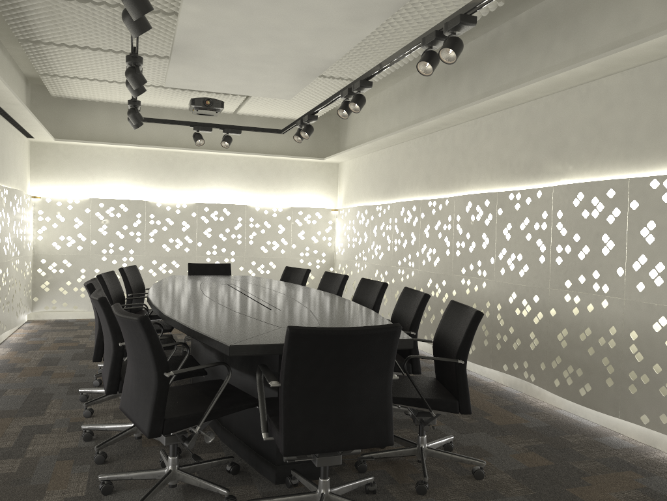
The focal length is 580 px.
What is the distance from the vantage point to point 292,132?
752cm

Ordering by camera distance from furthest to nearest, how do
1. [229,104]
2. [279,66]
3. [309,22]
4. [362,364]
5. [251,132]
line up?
[251,132] > [229,104] > [279,66] > [309,22] > [362,364]

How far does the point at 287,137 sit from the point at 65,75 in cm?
284

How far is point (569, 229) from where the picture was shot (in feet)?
11.5

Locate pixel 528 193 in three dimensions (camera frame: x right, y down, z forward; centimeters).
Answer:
(133, -39, 392)

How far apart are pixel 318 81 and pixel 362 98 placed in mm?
1736

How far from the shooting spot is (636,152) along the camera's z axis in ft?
10.3

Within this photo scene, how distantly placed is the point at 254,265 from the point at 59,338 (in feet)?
8.07

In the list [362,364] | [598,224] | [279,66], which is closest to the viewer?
[362,364]

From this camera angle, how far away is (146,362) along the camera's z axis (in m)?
2.12

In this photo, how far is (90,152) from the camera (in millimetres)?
6740

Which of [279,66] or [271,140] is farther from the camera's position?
[271,140]

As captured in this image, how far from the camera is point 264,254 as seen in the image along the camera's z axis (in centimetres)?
729

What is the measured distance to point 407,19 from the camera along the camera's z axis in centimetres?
379

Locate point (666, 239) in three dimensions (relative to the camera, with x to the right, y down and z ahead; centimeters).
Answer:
(166, -6, 288)

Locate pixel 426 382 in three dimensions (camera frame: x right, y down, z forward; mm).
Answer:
(439, 619, 2710)

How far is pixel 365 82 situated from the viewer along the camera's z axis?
12.2 ft

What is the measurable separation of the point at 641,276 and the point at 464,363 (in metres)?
1.23

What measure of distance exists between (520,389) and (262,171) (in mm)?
4489

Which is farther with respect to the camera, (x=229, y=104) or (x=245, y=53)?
(x=229, y=104)

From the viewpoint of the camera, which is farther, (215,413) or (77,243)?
(77,243)

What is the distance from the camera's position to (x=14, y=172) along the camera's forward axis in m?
5.72

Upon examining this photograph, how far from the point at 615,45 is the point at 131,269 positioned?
3.92 metres
